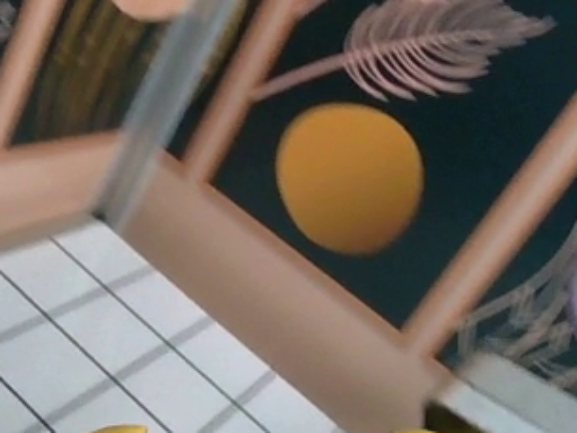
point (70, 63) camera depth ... 77.1 centimetres.
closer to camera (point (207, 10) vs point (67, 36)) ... Point (67, 36).
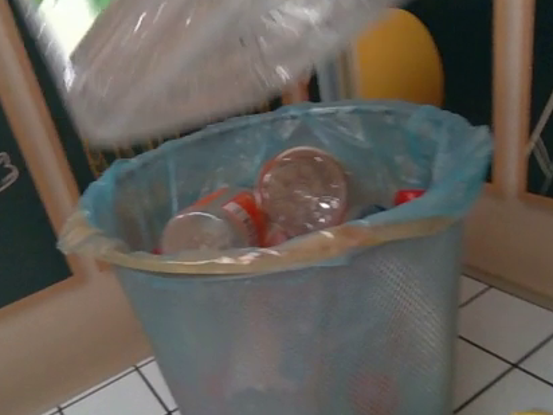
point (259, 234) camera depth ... 33.7 centimetres.
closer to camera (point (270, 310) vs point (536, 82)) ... Point (270, 310).
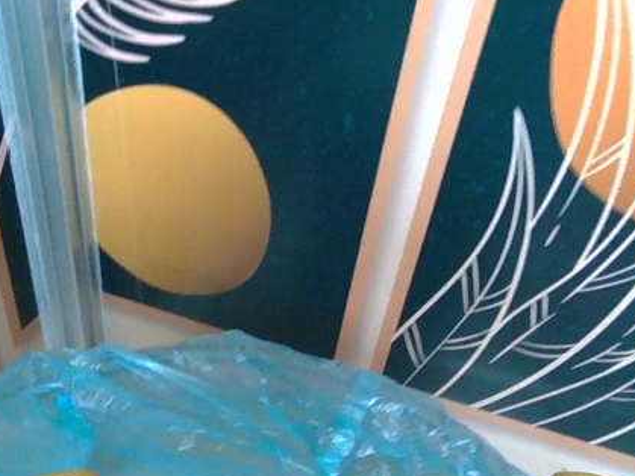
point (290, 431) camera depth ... 26.1 centimetres.
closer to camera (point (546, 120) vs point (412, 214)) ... Point (546, 120).
